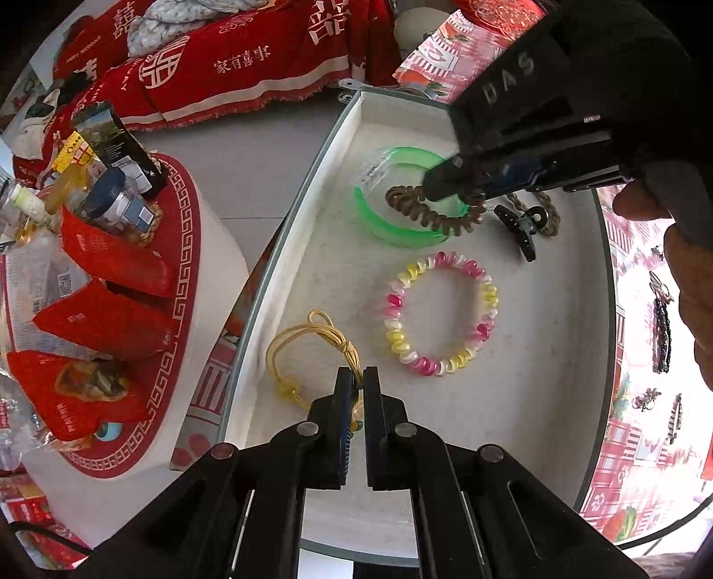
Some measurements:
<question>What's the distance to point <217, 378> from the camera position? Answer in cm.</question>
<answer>12.6cm</answer>
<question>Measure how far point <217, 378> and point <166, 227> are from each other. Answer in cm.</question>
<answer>42.3cm</answer>
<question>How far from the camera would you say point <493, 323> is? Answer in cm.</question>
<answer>14.3cm</answer>
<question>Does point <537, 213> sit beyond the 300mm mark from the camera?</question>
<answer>No</answer>
